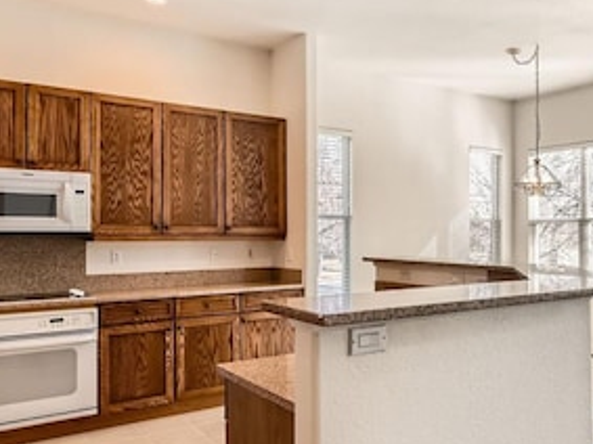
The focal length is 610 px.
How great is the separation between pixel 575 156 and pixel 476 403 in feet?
18.9

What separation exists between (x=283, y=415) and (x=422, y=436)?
39 centimetres

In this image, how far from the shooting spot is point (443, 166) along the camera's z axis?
22.2 ft

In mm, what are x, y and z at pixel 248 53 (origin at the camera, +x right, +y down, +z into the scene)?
(-389, -1479, 5520)

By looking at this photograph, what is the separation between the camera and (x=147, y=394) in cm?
446

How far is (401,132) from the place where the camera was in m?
6.49

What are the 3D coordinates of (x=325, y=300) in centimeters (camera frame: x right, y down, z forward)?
(9, 22, 168)

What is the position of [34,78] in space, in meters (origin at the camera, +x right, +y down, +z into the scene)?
(-1.81, -1.01, 4.68)

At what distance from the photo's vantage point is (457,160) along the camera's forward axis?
6.88 metres

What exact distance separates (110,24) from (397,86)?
2.93 meters

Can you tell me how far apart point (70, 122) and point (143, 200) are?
0.72 meters

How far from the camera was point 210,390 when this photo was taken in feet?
15.4

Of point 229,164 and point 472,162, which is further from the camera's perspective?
point 472,162

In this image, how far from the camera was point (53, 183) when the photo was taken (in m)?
4.38

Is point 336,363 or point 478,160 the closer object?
point 336,363

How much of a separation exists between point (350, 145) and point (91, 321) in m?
3.04

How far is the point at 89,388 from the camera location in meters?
4.25

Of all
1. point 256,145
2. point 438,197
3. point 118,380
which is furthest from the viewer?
point 438,197

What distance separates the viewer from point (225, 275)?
5386 millimetres

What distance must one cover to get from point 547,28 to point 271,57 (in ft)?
7.86

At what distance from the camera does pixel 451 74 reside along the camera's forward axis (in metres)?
6.23

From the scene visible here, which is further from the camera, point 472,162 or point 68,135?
point 472,162

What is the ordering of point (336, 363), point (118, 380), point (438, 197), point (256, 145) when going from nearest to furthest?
point (336, 363) → point (118, 380) → point (256, 145) → point (438, 197)
